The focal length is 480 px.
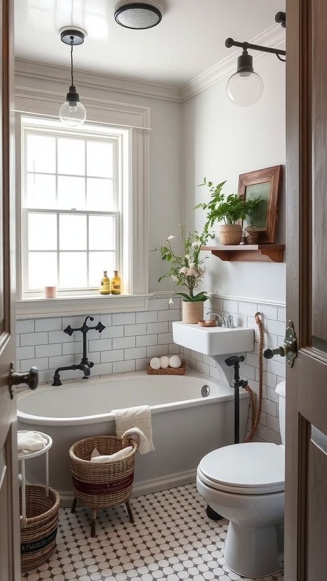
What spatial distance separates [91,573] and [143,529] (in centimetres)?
44

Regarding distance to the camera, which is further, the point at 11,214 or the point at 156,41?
the point at 156,41

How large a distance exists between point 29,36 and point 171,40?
880 mm

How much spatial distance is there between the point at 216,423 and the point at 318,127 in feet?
8.13

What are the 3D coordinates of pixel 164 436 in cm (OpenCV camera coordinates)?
(1, 93, 305)

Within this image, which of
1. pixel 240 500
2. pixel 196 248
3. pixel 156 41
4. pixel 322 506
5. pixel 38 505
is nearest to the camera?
pixel 322 506

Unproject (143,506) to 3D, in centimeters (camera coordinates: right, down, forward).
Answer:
(-12, 130, 288)

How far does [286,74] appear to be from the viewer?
129 cm

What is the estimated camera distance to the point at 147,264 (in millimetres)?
3869

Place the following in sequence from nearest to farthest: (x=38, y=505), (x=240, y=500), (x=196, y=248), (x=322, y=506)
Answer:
(x=322, y=506), (x=240, y=500), (x=38, y=505), (x=196, y=248)

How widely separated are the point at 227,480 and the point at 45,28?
8.88ft

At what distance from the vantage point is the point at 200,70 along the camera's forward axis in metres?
3.51

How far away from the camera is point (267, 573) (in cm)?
226

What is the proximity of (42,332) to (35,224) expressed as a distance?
2.71 ft

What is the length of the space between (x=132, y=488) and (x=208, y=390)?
0.91 meters

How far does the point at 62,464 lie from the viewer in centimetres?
286

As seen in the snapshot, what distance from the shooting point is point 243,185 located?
321cm

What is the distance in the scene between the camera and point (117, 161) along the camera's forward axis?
3904mm

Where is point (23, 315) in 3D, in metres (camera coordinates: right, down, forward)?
(-0.99, 0.18, 3.40)

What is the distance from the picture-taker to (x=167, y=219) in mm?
3980

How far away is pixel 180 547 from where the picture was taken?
246 cm

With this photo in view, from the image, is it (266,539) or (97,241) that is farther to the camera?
(97,241)
